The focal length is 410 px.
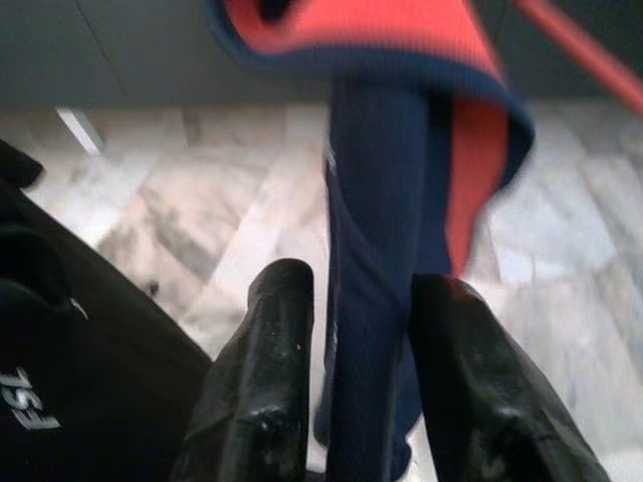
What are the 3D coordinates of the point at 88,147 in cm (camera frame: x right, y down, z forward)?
(-66.0, -25.6, 111.9)

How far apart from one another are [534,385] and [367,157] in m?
0.05

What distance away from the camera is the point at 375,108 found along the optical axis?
73mm

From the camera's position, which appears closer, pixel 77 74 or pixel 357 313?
pixel 357 313

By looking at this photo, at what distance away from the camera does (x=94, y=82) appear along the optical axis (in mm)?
885

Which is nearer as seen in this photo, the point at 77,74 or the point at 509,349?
the point at 509,349

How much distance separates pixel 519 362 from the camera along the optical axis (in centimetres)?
6.6

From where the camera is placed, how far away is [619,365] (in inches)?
30.80

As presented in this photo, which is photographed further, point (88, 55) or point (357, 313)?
point (88, 55)

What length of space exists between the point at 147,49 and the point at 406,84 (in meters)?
0.91

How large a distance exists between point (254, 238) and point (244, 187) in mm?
165

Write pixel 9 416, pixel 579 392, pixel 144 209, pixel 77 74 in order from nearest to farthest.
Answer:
pixel 9 416
pixel 579 392
pixel 77 74
pixel 144 209

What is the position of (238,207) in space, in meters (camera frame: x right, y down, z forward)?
(-0.224, -0.082, 1.029)

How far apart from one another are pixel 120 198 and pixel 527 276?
1.00 meters

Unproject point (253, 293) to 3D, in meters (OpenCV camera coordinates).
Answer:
(-0.016, 0.012, 0.087)

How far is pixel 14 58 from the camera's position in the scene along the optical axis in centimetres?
85.1

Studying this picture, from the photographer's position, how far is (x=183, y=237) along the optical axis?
0.98m

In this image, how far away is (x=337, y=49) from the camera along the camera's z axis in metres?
0.07

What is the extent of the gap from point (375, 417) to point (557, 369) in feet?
2.76

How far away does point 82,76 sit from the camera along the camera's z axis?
875 mm

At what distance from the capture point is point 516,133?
0.09 metres

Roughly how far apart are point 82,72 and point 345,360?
101.7 cm

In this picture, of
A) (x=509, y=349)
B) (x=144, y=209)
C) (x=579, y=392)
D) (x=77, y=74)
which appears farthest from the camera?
(x=144, y=209)
